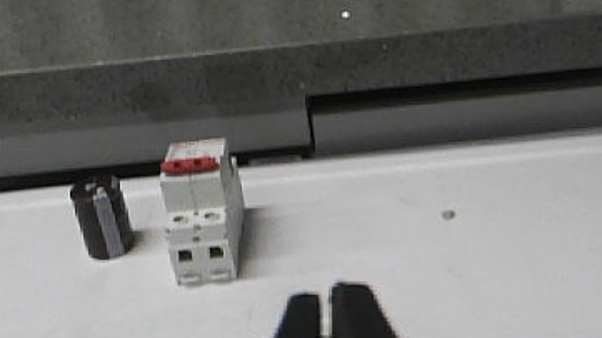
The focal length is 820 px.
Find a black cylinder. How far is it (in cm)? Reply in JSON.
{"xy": [97, 197], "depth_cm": 48.9}
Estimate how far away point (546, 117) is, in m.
0.582
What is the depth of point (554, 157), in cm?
55.9
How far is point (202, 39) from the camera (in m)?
0.565
